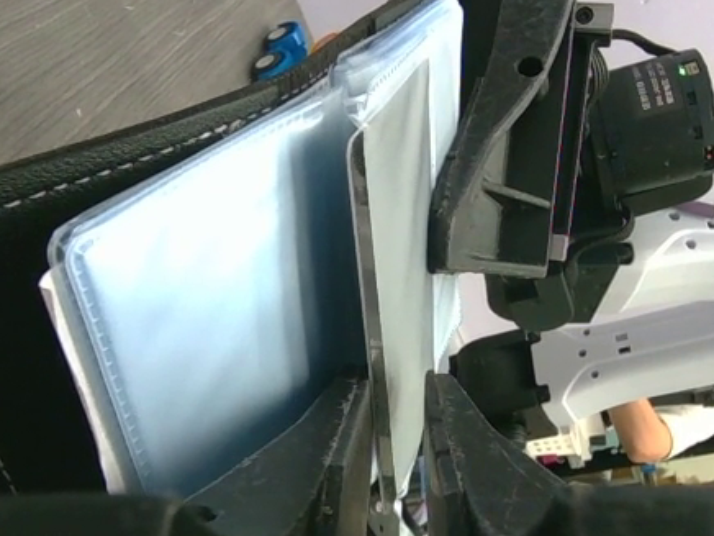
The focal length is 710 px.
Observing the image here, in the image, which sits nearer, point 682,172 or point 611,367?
point 682,172

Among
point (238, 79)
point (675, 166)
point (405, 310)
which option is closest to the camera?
point (405, 310)

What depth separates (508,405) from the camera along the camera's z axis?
0.51m

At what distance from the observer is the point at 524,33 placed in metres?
0.22

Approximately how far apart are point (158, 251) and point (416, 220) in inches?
3.22

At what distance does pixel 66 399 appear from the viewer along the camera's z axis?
0.09m

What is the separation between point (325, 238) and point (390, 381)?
0.04 m

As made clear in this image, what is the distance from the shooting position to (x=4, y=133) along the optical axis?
0.31m

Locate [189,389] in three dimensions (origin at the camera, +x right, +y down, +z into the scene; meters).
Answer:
(-0.022, 0.016, 0.095)

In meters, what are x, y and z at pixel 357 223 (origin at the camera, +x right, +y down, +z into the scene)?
(0.000, -0.008, 0.124)

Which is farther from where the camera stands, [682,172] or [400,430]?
[682,172]

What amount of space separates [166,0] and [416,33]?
35.6 cm

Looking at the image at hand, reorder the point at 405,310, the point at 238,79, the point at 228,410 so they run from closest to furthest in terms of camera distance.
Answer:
the point at 228,410, the point at 405,310, the point at 238,79

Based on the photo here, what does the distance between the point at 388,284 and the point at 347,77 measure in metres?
0.04

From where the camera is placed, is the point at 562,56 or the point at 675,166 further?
the point at 675,166

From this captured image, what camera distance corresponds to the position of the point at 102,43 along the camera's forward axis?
38.7 cm

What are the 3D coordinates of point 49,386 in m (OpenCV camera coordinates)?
(-0.036, 0.014, 0.085)

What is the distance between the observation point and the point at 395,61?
13.3cm

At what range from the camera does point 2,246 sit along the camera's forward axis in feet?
0.26

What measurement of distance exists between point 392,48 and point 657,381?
16.37 inches

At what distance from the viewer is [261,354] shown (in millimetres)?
111

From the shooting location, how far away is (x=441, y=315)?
191mm

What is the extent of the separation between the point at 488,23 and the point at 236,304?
168 mm
